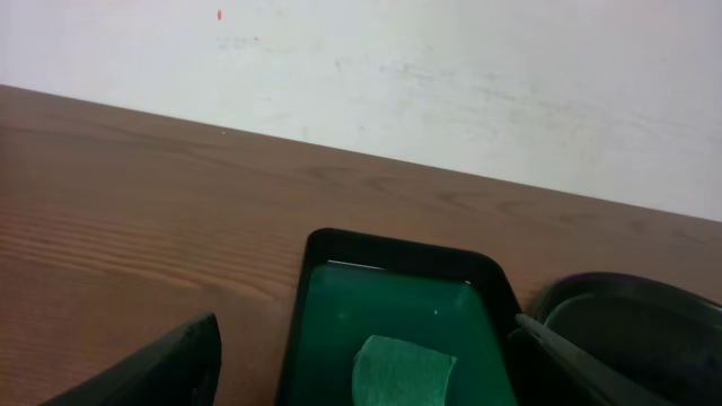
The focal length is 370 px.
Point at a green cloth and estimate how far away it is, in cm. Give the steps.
Position in the image: (402, 371)
Edges: (353, 371), (450, 371)
Span in the image = 450 - 353 = 97 px
True span ≈ 6.5 cm
Depth = focal length * true span / span in the image = 370 * 6.5 / 97 = 24.8 cm
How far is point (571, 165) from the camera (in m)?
0.63
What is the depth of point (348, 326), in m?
0.30
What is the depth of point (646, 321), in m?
0.38
